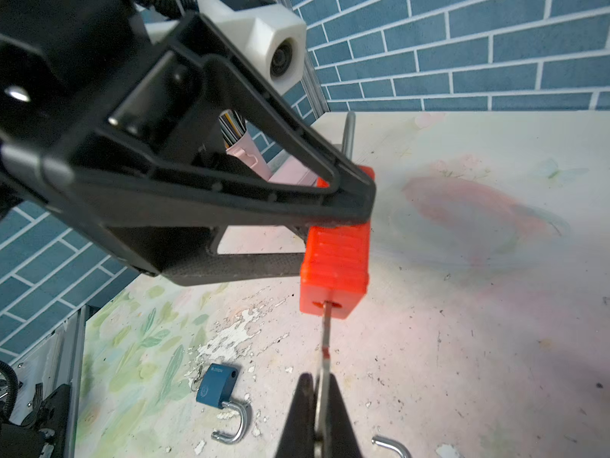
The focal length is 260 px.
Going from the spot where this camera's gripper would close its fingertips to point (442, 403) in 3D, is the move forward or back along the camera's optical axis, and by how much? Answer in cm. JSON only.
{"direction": "forward", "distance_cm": 9.5}

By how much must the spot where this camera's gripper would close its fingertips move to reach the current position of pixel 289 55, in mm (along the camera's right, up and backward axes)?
(-10, 143, -53)

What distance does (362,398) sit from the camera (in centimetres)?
21.4

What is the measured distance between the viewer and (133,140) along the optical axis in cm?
6.2

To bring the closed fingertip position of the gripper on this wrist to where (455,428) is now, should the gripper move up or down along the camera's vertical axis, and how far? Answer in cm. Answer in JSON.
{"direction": "down", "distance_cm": 7.9}

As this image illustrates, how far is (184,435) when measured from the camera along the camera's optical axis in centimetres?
26.5

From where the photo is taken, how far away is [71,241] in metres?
0.53

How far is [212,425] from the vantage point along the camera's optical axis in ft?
0.85

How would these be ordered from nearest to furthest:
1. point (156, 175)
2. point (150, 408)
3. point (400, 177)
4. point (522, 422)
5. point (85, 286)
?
point (156, 175), point (522, 422), point (150, 408), point (400, 177), point (85, 286)

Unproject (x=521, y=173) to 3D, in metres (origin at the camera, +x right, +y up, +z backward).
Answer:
(0.254, 0.060, -0.294)

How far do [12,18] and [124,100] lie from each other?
1.03 inches

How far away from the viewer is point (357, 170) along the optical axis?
8.1cm

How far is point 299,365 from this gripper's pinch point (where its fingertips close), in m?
0.18

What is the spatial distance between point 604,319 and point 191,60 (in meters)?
0.29

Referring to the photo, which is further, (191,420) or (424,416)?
(191,420)

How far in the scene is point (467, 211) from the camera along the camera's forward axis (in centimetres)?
29.3

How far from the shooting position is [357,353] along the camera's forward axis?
0.24 metres

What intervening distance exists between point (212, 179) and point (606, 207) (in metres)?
0.34

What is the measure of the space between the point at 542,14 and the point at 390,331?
1.343ft

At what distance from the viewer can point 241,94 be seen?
82mm

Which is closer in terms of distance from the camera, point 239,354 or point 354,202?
point 354,202

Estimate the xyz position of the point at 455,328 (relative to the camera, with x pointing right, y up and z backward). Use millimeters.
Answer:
(132, -81, -218)

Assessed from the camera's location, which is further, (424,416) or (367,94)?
(367,94)

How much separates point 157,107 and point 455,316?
0.25 m

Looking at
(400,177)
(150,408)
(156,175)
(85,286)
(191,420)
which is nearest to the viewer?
(156,175)

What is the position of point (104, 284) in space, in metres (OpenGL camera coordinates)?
(-0.442, -0.117, -0.583)

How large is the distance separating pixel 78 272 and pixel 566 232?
78.2cm
